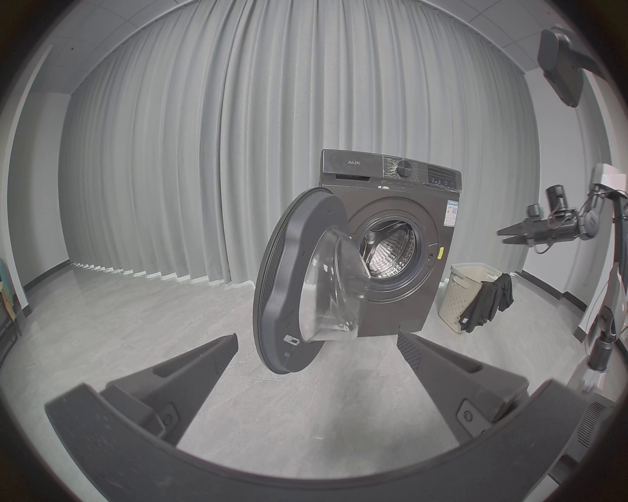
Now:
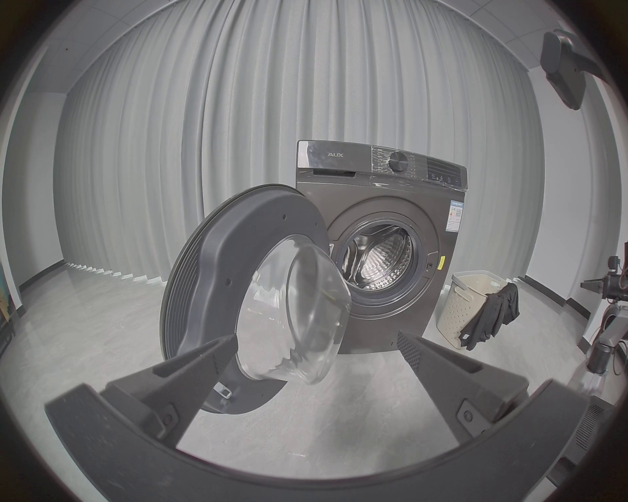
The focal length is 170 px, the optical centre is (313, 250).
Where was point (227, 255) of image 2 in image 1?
[303, 236]
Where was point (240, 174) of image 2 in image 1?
[257, 176]
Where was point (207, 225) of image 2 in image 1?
[288, 215]
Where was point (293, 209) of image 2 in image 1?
[333, 207]
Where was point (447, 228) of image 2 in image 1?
[445, 224]
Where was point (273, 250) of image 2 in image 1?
[323, 236]
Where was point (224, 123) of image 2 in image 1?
[241, 127]
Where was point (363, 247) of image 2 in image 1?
[371, 242]
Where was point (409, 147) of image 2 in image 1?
[412, 152]
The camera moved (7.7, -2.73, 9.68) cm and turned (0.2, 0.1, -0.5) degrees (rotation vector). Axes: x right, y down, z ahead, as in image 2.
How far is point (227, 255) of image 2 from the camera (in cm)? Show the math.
In image 1: (303, 236)
Lens distortion: too large to triangulate
Estimated depth ~ 17.1 cm
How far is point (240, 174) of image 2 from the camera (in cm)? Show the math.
In image 1: (257, 176)
Lens distortion: too large to triangulate
Estimated depth ~ 93.3 cm
